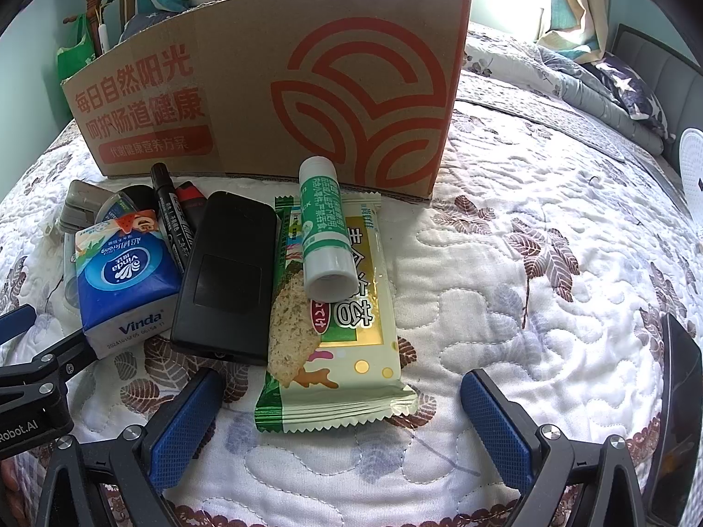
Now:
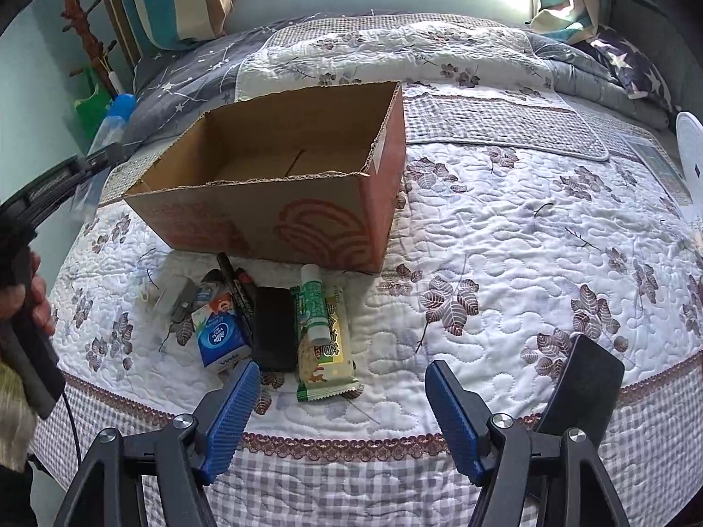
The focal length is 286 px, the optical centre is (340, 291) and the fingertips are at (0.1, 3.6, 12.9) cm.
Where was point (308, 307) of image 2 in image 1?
[310, 216]
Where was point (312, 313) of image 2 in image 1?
[317, 225]
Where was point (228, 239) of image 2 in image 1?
[183, 135]
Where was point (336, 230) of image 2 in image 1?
[389, 90]
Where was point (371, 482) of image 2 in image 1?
out of view
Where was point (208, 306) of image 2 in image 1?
[113, 222]
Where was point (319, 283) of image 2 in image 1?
[333, 183]
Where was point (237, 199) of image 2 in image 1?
[224, 30]
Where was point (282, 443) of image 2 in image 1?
out of view
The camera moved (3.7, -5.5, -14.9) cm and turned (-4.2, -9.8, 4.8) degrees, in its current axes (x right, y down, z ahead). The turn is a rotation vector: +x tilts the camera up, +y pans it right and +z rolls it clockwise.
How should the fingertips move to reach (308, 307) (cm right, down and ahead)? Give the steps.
Match in image 1: (310, 216)
Lens distortion: small
Without the rotation = (310, 216) rotated by (4.2, 9.8, -4.8) degrees = (352, 194)
Parallax in y = 194 - 307 = -113 px
Pixels from centre = 194 - 291 = -97 px
Depth = (focal length × move down - pixels from centre × move ahead) / parallax = (286 × (-5.5) - (-97) × (-14.9)) / (-113) = (-1573 - 1445.3) / (-113) = -3018.3 / (-113) = 26.7 cm
Right of the camera = (x - centre x) × depth / focal length = (308 - 340) × 26.7 / 286 = -3.0 cm
Down from the camera = (y - centre y) × depth / focal length = (307 - 291) × 26.7 / 286 = 1.5 cm
From the fingertips = (right, down, depth) - fingertips = (-3.0, 1.5, 26.7) - (0.1, 3.6, 12.9) = (-3.1, -2.1, 13.8) cm
Between the fingers? no
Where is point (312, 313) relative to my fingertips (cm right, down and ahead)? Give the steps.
Match in image 1: (317, 225)
Lens distortion: small
Without the rotation = (317, 225) rotated by (4.2, 9.8, -4.8) degrees = (360, 203)
Parallax in y = 203 - 313 = -110 px
Pixels from centre = 203 - 291 = -88 px
Depth = (focal length × move down - pixels from centre × move ahead) / parallax = (286 × (-5.5) - (-88) × (-14.9)) / (-110) = (-1573 - 1311.2) / (-110) = -2884.2 / (-110) = 26.2 cm
Right of the camera = (x - centre x) × depth / focal length = (312 - 340) × 26.2 / 286 = -2.6 cm
Down from the camera = (y - centre y) × depth / focal length = (313 - 291) × 26.2 / 286 = 2.0 cm
From the fingertips = (right, down, depth) - fingertips = (-2.6, 2.0, 26.2) - (0.1, 3.6, 12.9) = (-2.7, -1.6, 13.3) cm
Between the fingers? no
